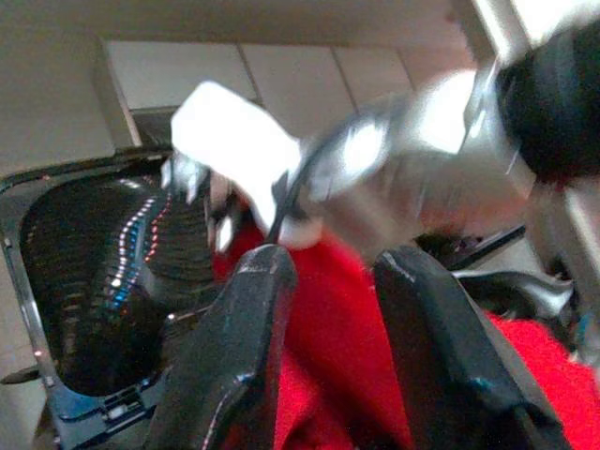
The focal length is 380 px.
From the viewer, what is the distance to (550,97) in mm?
147

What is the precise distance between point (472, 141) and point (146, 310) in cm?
48.5

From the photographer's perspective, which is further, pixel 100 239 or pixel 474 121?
pixel 100 239

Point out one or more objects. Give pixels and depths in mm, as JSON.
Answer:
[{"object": "dark drum", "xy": [95, 273], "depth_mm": 514}]

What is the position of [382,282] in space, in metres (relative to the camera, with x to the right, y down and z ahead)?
(0.021, 0.015, 0.101)

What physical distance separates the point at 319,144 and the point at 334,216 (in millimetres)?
41

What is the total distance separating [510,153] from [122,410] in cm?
57.0

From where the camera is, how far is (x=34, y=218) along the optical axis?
52.2 cm

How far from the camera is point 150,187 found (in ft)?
1.96

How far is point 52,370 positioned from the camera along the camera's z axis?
48.7 centimetres

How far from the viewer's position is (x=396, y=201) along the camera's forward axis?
0.20 metres

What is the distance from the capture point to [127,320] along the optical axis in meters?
0.52

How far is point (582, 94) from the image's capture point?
14.2 centimetres

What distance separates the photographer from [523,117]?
157 mm

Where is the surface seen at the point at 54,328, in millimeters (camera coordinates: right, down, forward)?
(-318, 134, 494)

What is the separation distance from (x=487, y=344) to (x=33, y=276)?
58.5 centimetres

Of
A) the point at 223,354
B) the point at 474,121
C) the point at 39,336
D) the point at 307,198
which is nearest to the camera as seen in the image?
the point at 223,354

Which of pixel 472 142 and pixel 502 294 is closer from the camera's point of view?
pixel 472 142
